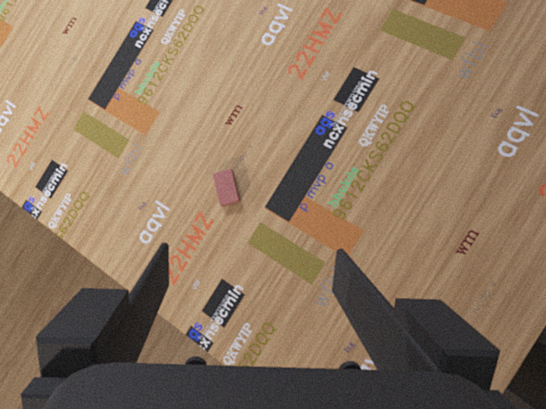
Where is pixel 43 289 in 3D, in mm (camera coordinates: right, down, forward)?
(-1059, 389, 1377)

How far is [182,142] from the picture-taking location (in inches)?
17.85

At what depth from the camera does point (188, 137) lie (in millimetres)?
453

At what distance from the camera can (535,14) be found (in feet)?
1.395

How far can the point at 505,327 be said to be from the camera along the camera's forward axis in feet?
1.272

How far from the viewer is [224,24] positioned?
1.536ft

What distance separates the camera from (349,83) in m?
0.439

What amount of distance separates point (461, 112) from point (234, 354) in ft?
1.358

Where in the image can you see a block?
(226, 187)

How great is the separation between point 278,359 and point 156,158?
0.318 meters

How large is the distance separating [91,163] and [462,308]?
53.0 cm

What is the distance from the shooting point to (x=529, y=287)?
39.0 centimetres

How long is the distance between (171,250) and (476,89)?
0.438m

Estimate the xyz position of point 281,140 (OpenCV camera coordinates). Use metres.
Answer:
(0.008, -0.088, 0.439)

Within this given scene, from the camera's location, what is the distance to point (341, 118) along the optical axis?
1.424 feet
